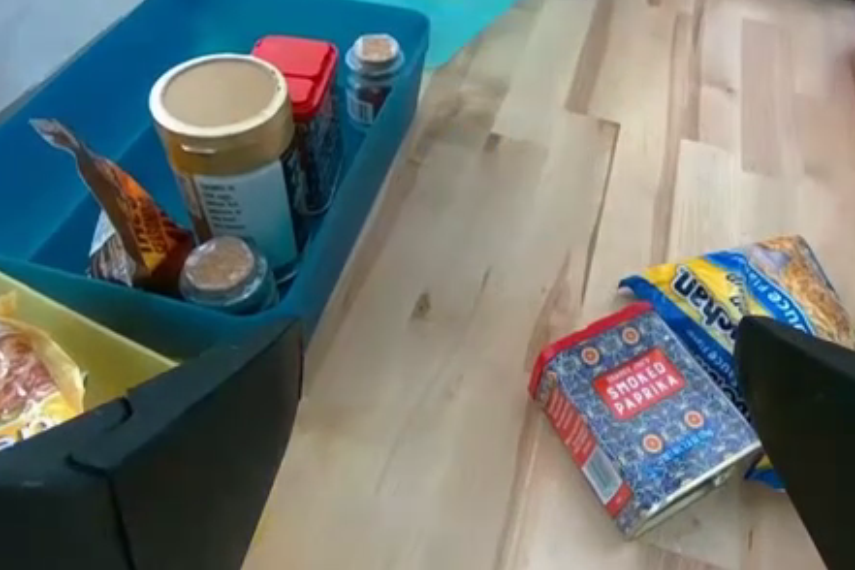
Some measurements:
which direction should the gripper slide sideways so it gets farther from the tan-lidded jar at (220,101)? right
Which of the two, the brown pouch or the blue plastic bin at (4,208), is farther from the gripper's fingertips right now? the blue plastic bin
Horizontally in the image, which side of the red-capped jar at (301,57) is the gripper on? right
